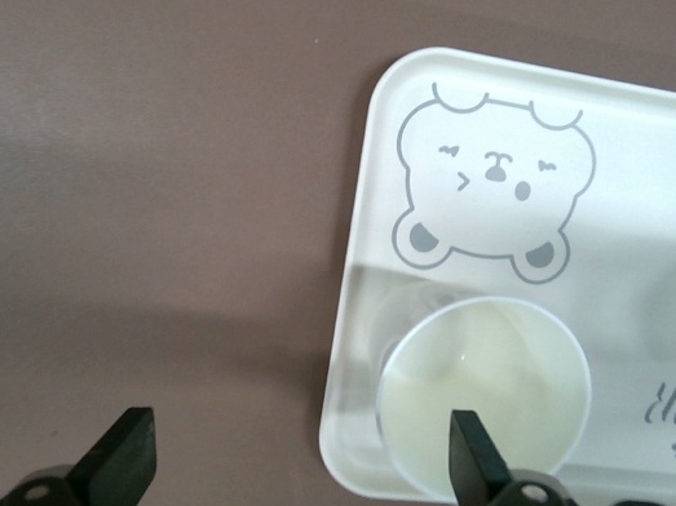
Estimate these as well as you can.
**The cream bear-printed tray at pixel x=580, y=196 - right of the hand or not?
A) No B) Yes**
B) Yes

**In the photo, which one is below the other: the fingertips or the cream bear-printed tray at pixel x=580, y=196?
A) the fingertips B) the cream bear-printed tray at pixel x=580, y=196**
A) the fingertips

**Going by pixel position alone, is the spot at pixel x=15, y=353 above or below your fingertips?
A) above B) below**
A) above

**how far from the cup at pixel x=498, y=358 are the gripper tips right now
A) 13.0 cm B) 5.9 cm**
A) 13.0 cm

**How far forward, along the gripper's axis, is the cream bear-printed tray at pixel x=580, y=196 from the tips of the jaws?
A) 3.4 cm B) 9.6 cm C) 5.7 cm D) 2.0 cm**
B) 9.6 cm

